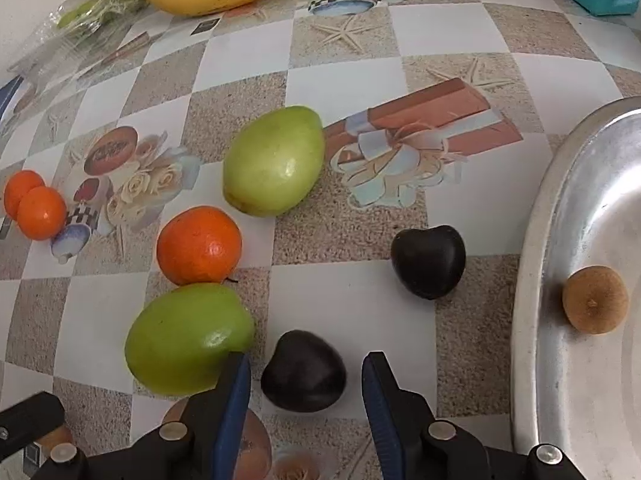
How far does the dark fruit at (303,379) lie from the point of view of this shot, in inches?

4.5

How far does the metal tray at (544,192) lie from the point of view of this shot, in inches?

3.9

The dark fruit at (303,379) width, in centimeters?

2.7

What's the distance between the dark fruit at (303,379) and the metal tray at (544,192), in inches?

3.9

